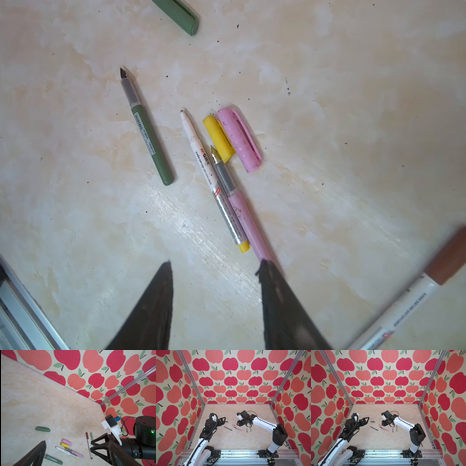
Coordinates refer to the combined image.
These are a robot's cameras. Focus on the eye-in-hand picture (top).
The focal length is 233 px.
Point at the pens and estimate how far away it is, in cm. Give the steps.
Position in the image: (153, 144)
Opposite edges: (120, 68), (171, 183)
Size in pixels = √((171 - 120)² + (183 - 68)²) = 126 px
Physical size ≈ 12.3 cm
Distance = focal length · physical size / size in pixels = 233 · 12.3 / 126 = 22.7 cm
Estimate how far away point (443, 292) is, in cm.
16.6
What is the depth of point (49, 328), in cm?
27.0
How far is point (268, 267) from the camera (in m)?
0.086
